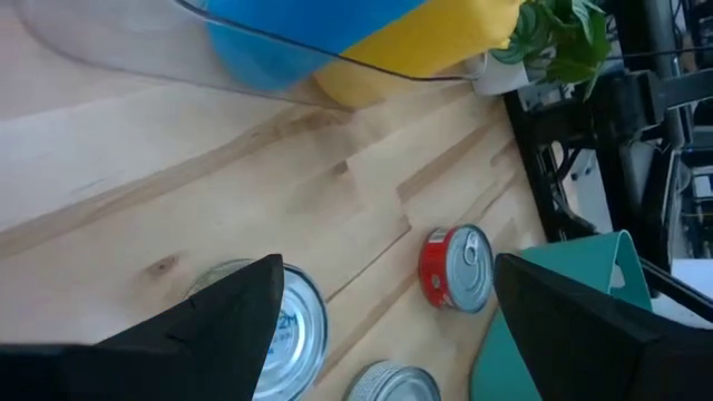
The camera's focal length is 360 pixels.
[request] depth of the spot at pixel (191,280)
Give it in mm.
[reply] That's 205 mm.
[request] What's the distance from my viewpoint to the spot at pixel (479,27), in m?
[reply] Around 0.193 m.
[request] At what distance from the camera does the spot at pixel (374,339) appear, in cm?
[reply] Looks like 29.4 cm.
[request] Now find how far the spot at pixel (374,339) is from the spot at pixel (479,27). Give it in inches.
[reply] Looks like 9.3 in.
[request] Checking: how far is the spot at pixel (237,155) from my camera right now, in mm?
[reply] Close to 231 mm.
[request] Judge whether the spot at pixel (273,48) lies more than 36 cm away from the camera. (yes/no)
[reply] No
